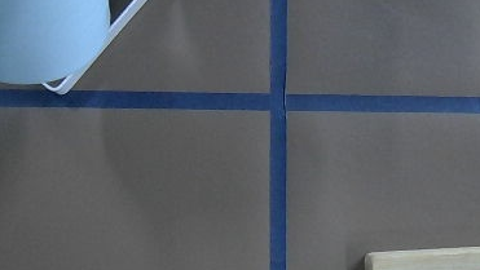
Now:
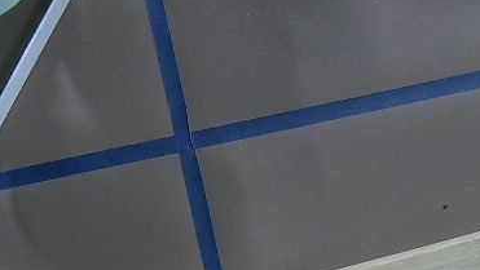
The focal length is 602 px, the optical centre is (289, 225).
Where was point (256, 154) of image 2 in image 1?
[342, 128]
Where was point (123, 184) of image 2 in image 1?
[212, 128]
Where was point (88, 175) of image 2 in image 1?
[181, 112]
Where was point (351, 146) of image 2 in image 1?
[428, 140]
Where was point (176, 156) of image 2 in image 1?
[267, 114]
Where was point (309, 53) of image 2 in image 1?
[410, 46]
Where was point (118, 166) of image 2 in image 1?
[211, 110]
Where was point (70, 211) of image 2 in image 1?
[156, 142]
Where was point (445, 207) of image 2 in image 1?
out of view
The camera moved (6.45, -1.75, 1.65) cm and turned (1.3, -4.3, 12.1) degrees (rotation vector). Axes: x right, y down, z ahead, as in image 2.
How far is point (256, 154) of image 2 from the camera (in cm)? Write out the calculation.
Match in image 1: (342, 128)
Lens distortion: small
Corrected for the turn = (342, 128) rotated by (-1.3, 4.3, -12.1) degrees = (367, 127)
Disparity in x = 367 - 256 = 111 px
Pixels from centre = 367 - 289 = 78 px
Depth = (focal length * move right - pixels from centre * move ahead) / disparity = (602 * 6.45 - 78 * 1.65) / 111 = (3882.9 - 128.7) / 111 = 3754.2 / 111 = 33.8 cm
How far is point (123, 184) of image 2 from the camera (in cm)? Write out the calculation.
Match in image 1: (212, 128)
Lens distortion: small
Corrected for the turn = (212, 128) rotated by (-1.3, 4.3, -12.1) degrees = (240, 156)
Disparity in x = 240 - 123 = 117 px
Pixels from centre = 240 - 289 = -49 px
Depth = (focal length * move right - pixels from centre * move ahead) / disparity = (602 * 6.45 - (-49) * 1.65) / 117 = (3882.9 - (-80.85)) / 117 = 3963.75 / 117 = 33.9 cm
